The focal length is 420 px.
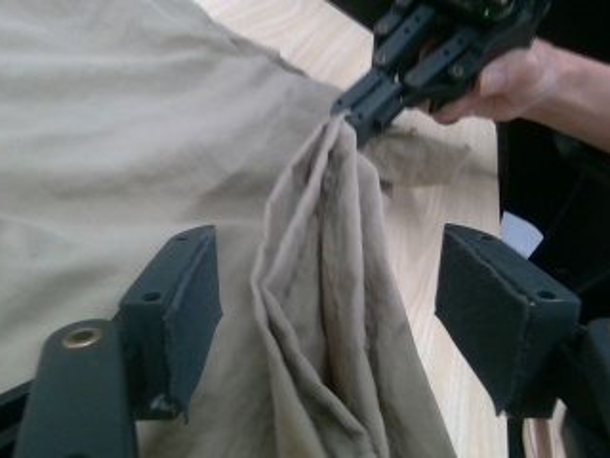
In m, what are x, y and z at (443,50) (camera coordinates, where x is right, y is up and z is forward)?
(0.073, 0.094, 0.221)

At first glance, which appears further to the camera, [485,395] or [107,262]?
[485,395]

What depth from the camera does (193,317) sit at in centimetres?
8.0

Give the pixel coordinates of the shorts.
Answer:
(319, 287)

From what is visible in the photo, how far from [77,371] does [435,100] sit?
0.762 ft

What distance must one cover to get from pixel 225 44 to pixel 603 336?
0.968 ft

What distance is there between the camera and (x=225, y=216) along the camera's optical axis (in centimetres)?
20.5

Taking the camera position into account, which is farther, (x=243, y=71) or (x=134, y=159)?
(x=243, y=71)

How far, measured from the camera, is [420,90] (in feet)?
0.719

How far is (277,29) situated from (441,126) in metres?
0.189

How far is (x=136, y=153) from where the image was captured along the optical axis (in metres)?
0.201

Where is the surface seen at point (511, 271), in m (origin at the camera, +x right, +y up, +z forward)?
(0.039, -0.008, 0.080)

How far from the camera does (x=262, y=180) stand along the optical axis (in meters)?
0.226

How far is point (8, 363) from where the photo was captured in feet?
0.367

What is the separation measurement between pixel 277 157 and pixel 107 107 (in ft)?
0.314

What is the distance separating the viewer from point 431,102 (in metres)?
0.244

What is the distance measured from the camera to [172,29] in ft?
0.920

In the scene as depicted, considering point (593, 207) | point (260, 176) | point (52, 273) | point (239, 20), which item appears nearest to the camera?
point (52, 273)
